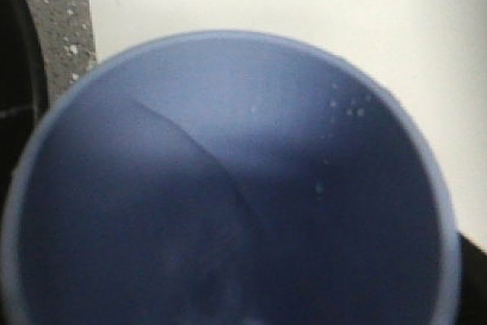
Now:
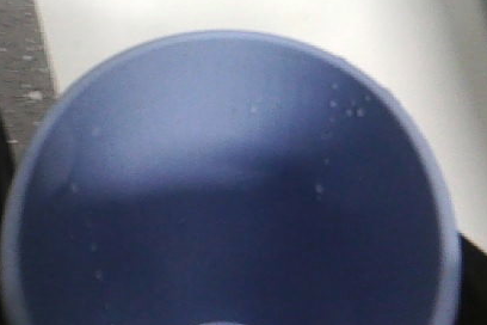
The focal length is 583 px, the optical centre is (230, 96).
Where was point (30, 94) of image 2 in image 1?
[69, 47]
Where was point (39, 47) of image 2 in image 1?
[82, 3]
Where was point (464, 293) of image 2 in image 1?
on the gripper
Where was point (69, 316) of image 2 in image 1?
on the gripper
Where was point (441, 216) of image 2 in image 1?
on the gripper
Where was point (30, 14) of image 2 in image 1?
out of view
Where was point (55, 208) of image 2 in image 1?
moved
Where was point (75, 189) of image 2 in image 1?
moved
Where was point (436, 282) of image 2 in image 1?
on the gripper
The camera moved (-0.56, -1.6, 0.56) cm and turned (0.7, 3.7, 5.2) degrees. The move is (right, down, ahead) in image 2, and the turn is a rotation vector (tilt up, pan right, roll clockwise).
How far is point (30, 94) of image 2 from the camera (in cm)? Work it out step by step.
In image 1: (69, 47)
Lens distortion: small
Without the rotation = (69, 47) rotated by (-0.7, -3.7, -5.2) degrees = (24, 70)
Shift in y = 70 - 94 = -24 px
Pixels from centre = 70 - 96 = -26 px
Depth = (focal length * move down - pixels from centre * move ahead) / shift = (583 * (-1.6) - (-26) * 0.56) / (-24) = (-932.8 - (-14.56)) / (-24) = -918.24 / (-24) = 38.3 cm
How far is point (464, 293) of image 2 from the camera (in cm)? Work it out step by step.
In image 1: it moves with the camera, so can't triangulate
Estimated depth: about 8.6 cm
